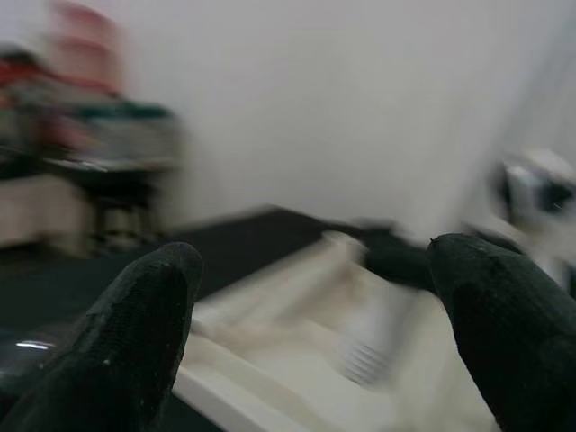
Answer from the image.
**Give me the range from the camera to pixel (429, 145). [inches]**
Somewhere near 34.8 in.

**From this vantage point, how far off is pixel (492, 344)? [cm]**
Around 7.2 cm.

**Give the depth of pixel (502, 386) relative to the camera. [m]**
It's 0.070 m away.

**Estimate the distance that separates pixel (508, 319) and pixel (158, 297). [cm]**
That's roughly 6.7 cm.

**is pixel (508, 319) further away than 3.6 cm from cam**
yep

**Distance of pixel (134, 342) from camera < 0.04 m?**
nope

